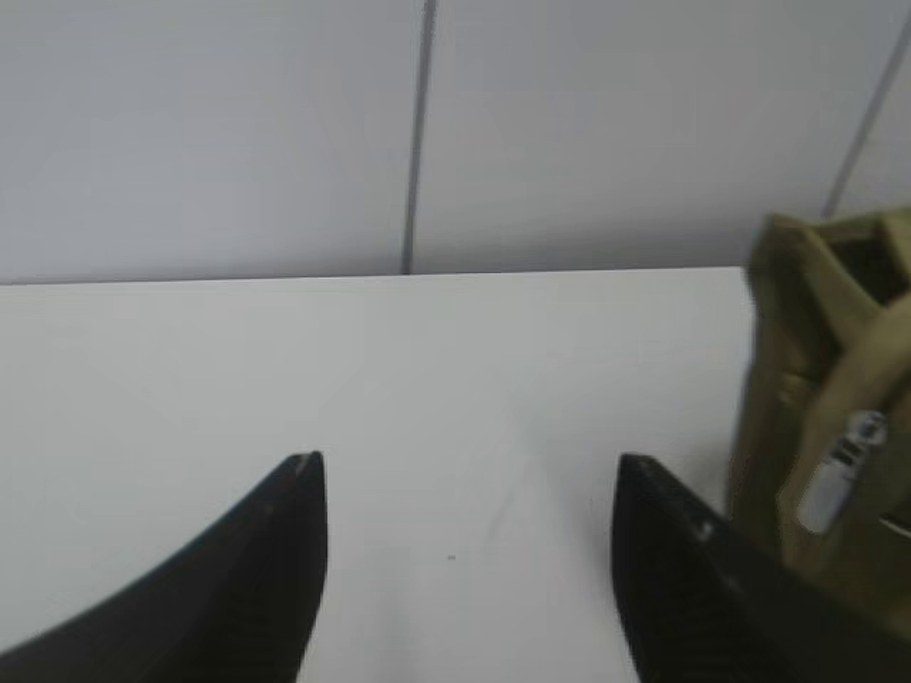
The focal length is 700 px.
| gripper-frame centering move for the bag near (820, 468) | 96 millimeters to the right; 34 millimeters down |
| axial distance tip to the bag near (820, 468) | 63 millimeters |
